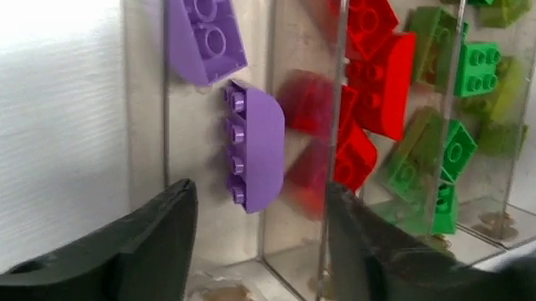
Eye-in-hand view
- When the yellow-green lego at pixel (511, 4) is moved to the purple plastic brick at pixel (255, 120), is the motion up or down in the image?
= down
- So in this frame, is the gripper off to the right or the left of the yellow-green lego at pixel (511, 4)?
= left
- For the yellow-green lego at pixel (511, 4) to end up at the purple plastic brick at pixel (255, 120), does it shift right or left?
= left
